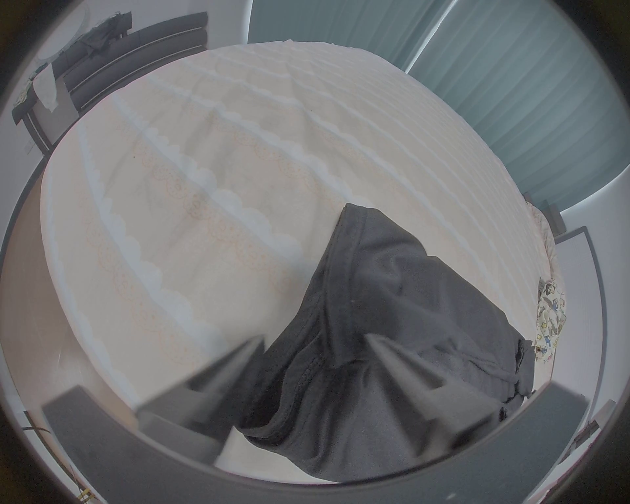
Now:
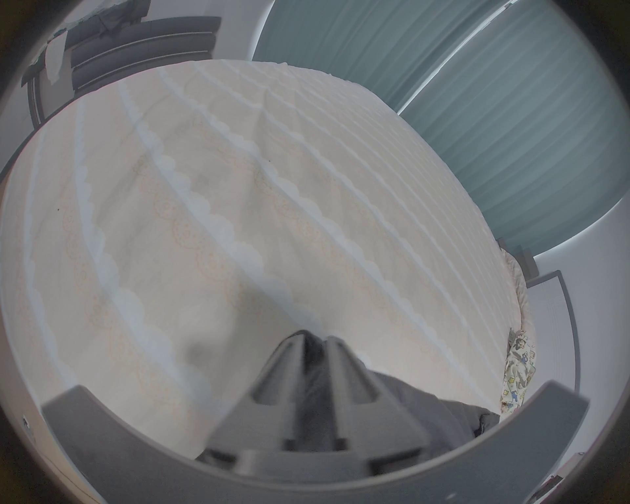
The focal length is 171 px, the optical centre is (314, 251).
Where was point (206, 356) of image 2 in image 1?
[296, 226]
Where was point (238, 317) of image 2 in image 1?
[317, 200]
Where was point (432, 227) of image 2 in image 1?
[452, 163]
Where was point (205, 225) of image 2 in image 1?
[280, 147]
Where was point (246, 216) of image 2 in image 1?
[307, 142]
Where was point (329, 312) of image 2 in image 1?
[380, 203]
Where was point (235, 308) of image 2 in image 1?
[314, 195]
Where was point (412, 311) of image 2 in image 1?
[444, 218]
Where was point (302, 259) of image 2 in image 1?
[353, 168]
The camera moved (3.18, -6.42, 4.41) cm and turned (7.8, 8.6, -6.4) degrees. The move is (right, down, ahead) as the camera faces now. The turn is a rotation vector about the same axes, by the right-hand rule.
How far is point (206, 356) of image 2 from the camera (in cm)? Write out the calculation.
Match in image 1: (296, 226)
Lens distortion: too large to triangulate
Depth ≈ 7.9 cm
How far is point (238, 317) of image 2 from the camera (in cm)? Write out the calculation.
Match in image 1: (317, 200)
Lens distortion: too large to triangulate
Depth ≈ 9.6 cm
